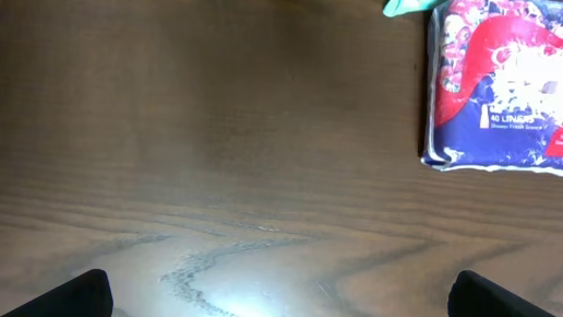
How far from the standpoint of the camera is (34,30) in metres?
0.260

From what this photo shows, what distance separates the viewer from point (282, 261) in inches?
10.91

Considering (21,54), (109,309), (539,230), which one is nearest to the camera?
(109,309)

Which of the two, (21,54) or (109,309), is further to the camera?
(21,54)

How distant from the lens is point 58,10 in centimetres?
26.3

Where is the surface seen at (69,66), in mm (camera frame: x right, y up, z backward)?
(-158, 69, -262)

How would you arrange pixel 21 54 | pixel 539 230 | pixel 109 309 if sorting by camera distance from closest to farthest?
pixel 109 309 → pixel 21 54 → pixel 539 230

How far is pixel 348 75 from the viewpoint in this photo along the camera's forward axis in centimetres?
28.7

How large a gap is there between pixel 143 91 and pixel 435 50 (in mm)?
222

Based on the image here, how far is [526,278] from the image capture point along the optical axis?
301 mm

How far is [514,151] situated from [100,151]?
0.975 ft

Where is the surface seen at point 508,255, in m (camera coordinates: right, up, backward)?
(0.195, -0.083, -0.300)

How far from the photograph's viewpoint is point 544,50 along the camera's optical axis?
245mm

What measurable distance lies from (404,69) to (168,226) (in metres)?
0.226

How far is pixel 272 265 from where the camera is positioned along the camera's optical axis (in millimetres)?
276

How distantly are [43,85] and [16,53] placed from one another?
30 mm

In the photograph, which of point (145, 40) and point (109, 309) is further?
point (145, 40)

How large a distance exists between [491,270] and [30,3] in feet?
1.383

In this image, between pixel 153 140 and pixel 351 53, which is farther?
pixel 351 53

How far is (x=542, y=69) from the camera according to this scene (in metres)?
0.244

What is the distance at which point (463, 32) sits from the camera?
0.801ft

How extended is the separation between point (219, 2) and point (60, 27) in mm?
120

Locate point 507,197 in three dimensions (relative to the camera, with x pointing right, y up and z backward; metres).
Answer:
(0.194, -0.033, -0.301)
